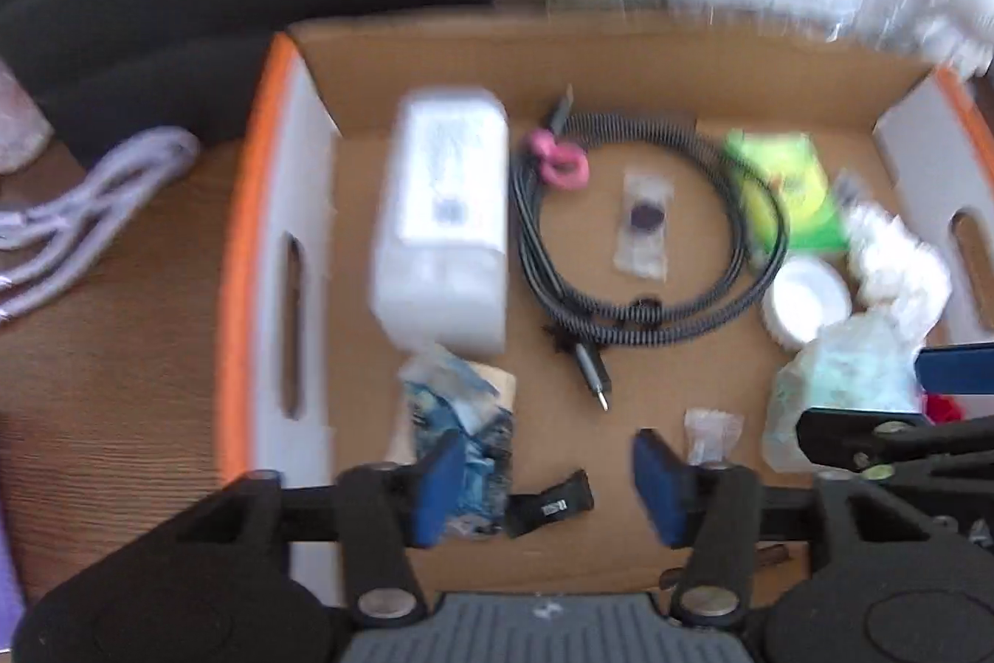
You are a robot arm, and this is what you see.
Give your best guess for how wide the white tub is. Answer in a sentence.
The physical width of the white tub comes out to 1.7 inches.

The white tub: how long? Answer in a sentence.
The actual length of the white tub is close to 3.6 inches.

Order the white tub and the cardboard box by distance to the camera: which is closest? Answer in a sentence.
Weighing the white tub against the cardboard box for camera distance, the nearer is the white tub.

